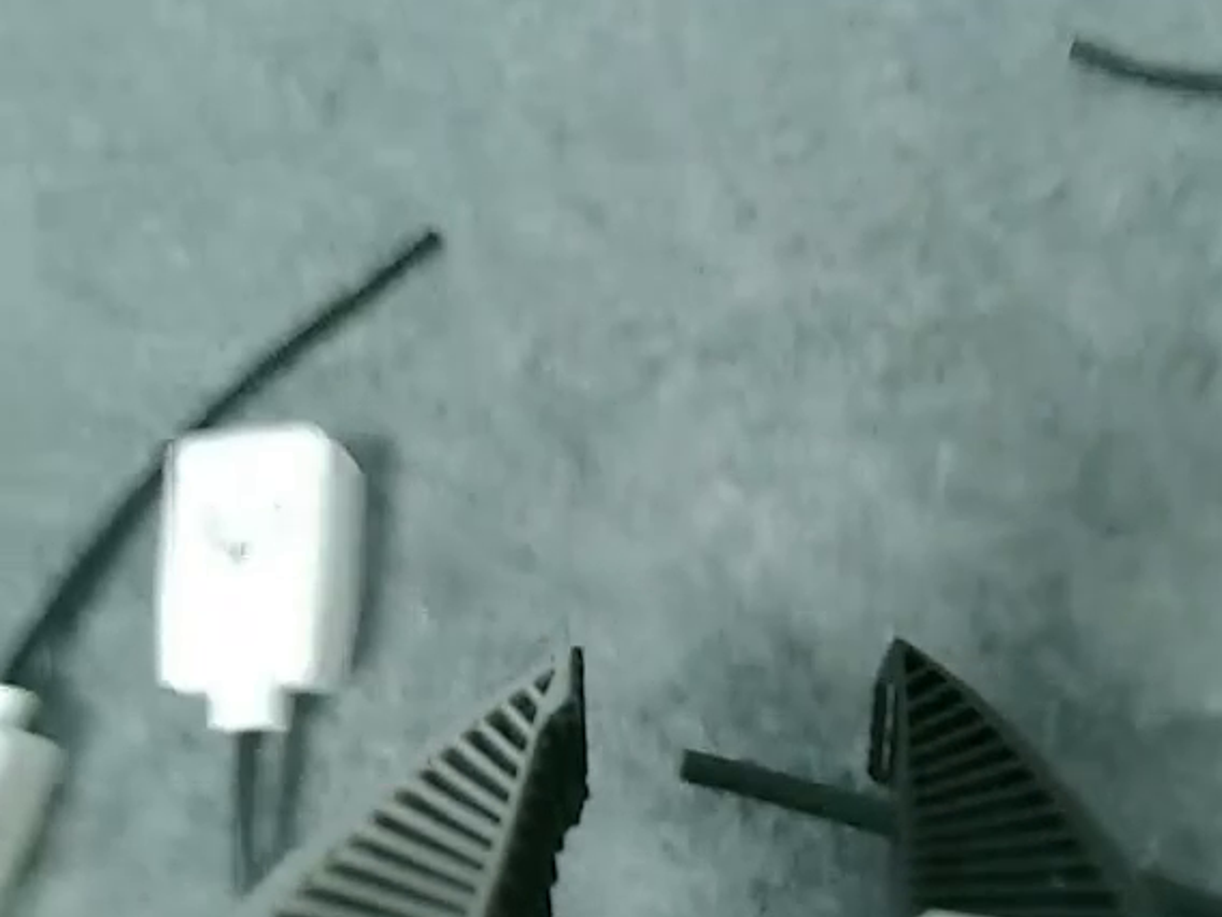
Question: What's the span of the white socket block at [261, 573] along its longest direction, in inches?
Answer: 2.2 inches.

